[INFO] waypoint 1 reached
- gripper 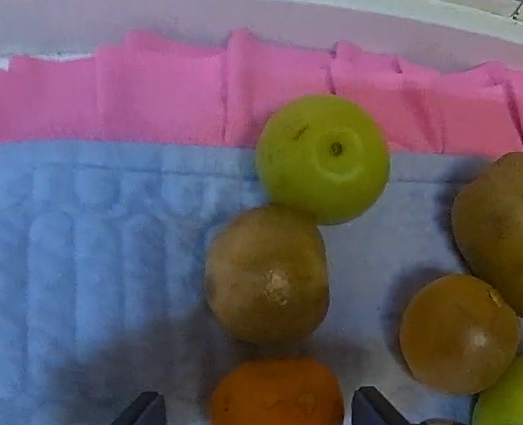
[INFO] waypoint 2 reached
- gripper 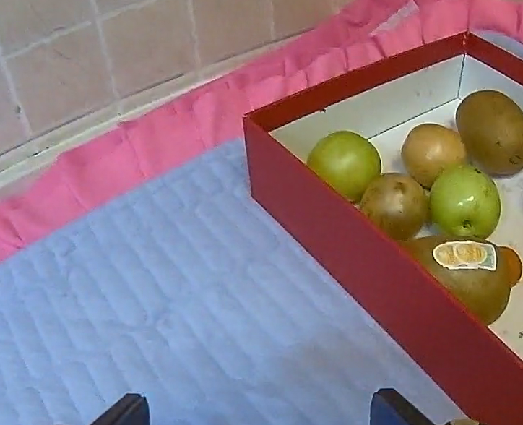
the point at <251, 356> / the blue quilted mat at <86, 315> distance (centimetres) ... 10
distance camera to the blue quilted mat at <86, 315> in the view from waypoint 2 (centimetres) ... 30
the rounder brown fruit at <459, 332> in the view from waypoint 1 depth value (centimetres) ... 16
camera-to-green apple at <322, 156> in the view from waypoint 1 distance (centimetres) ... 17
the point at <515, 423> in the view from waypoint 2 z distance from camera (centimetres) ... 20
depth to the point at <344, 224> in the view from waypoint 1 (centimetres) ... 20
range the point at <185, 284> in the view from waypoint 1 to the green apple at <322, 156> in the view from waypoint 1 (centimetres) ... 6
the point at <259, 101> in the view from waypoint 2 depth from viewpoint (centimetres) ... 42
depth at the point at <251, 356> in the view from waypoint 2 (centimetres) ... 27
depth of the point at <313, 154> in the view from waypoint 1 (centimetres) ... 17
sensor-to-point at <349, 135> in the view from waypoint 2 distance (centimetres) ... 34
